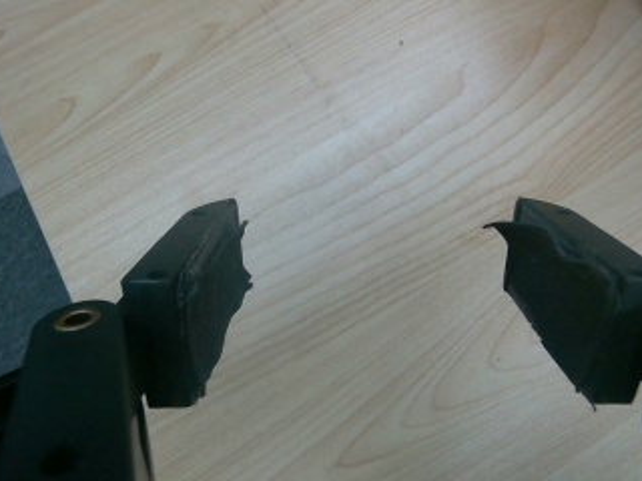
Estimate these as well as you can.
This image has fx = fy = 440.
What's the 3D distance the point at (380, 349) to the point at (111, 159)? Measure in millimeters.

163 mm

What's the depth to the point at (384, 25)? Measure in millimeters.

233 mm

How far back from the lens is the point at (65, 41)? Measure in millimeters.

249 mm

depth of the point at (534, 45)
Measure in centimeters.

22.2 cm

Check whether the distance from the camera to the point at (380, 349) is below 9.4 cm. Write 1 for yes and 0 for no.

0

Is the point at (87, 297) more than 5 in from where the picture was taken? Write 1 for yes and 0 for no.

1

